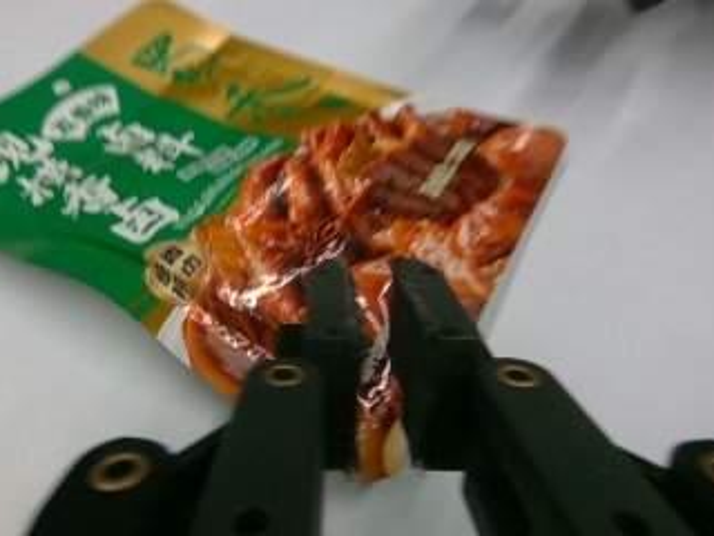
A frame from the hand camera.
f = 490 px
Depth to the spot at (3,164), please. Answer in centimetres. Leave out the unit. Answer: 19.2
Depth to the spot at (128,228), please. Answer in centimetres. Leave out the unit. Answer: 17.2
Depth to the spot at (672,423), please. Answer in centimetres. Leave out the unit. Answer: 14.7
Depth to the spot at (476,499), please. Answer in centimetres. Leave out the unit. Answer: 7.6
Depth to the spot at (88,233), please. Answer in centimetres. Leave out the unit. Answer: 17.2
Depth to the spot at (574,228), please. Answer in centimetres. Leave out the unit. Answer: 18.9
